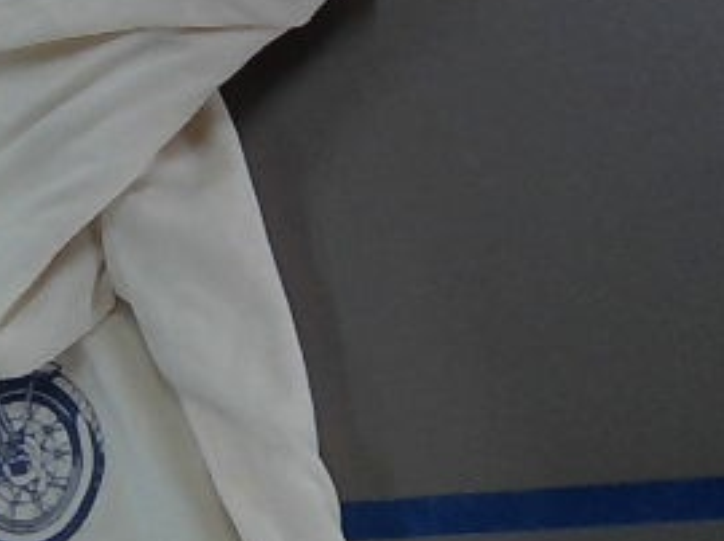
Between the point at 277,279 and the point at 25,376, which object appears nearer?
the point at 277,279

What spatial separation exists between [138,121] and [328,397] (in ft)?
0.29

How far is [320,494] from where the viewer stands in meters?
0.31

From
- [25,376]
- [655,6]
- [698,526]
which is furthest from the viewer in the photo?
[25,376]

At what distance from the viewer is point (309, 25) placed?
339 millimetres

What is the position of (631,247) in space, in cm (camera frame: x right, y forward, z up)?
(6.6, 30.6, 0.6)

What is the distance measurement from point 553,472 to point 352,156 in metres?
0.10

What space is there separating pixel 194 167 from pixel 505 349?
95 millimetres

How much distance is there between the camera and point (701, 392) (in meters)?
0.30

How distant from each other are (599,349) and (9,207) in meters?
0.16

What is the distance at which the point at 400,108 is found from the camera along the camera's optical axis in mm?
328

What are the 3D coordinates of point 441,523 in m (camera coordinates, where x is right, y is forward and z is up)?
(0.020, 0.309, -0.063)

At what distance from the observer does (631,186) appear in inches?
12.14

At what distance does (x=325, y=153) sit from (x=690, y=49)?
96 millimetres

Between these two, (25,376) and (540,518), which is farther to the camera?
(25,376)

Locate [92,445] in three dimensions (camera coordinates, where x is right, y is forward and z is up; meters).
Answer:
(-0.074, 0.338, -0.048)

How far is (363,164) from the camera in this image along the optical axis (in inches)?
12.95

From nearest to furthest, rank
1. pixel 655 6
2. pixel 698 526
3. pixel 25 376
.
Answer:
pixel 698 526
pixel 655 6
pixel 25 376

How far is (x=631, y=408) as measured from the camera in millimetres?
301

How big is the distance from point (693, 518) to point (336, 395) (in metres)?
0.09

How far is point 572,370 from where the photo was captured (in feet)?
1.00

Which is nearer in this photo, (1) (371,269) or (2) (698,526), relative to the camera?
(2) (698,526)

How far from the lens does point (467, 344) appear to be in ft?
1.03
